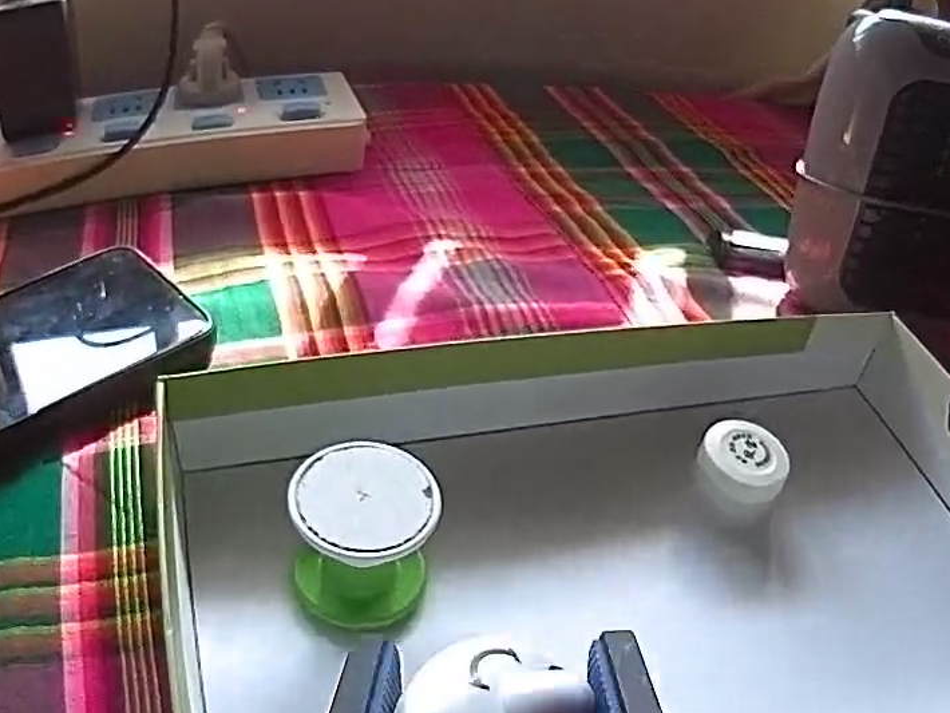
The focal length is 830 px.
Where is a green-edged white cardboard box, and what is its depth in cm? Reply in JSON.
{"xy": [909, 610], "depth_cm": 21.7}
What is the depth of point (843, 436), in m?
0.266
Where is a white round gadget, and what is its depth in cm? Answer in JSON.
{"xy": [739, 464], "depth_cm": 22.3}
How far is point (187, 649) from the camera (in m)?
0.165
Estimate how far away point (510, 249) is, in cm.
32.8
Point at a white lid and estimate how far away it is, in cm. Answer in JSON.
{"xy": [367, 500], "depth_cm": 18.1}
